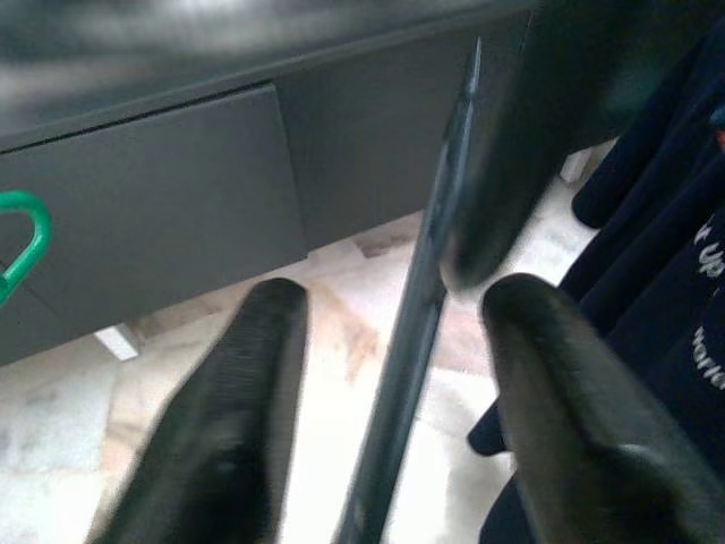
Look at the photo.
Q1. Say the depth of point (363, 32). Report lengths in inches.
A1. 20

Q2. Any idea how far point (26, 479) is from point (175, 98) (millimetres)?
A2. 715

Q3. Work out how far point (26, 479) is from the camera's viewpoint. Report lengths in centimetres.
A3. 77

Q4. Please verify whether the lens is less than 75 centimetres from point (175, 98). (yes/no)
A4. yes

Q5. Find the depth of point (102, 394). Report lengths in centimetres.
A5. 84

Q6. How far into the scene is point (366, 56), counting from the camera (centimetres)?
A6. 52

